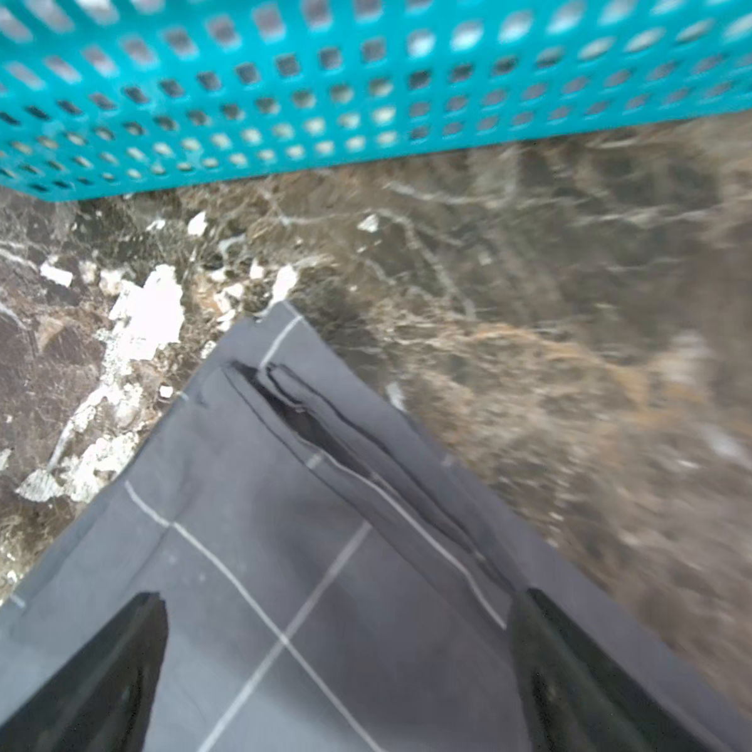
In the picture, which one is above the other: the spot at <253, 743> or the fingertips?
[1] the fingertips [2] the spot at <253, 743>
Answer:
[1] the fingertips
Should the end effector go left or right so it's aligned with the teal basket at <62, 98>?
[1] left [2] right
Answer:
[1] left
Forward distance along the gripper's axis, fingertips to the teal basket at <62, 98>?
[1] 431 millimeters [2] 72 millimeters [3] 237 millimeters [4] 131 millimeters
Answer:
[2] 72 millimeters
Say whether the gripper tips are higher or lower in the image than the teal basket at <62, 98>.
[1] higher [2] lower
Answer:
[2] lower
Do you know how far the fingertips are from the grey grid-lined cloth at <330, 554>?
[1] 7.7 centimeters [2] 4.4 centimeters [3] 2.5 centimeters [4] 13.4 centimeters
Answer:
[2] 4.4 centimeters
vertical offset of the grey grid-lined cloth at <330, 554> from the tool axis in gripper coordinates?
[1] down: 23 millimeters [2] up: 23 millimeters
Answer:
[1] down: 23 millimeters
